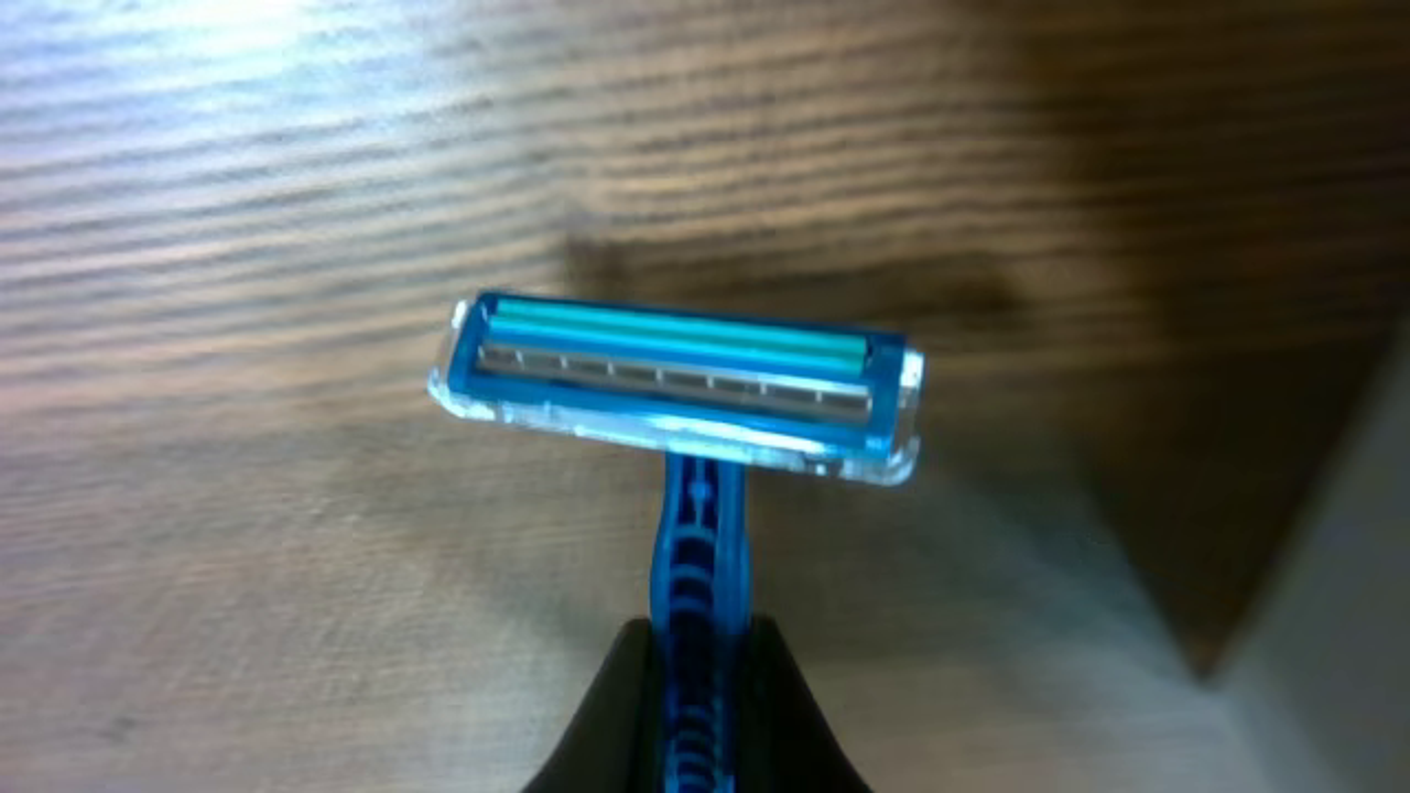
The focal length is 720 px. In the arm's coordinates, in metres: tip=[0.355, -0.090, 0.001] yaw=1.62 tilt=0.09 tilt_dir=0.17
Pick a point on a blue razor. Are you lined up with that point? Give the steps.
Blue razor: pixel (673, 386)
Where the gripper would land: (700, 651)
Offset right in the image ≈ -0.003 m
Offset up in the image ≈ 0.044 m
Image right, in the arm's axes = (cos(yaw), sin(yaw)) = (cos(1.62), sin(1.62)) = (-0.049, 0.999)
Image up, in the arm's axes = (-sin(yaw), cos(yaw)) = (-0.999, -0.049)
Move = offset right × image right + offset up × image up = -0.003 × (-0.049, 0.999) + 0.044 × (-0.999, -0.049) = (-0.044, -0.005) m
Goal = tip + move = (0.355, -0.090) + (-0.044, -0.005) = (0.311, -0.095) m
Distance to move = √((-0.044)² + (-0.005)²) = 0.044 m
Lined up (within 0.02 m)? 0.044 ≥ 0.02, so no
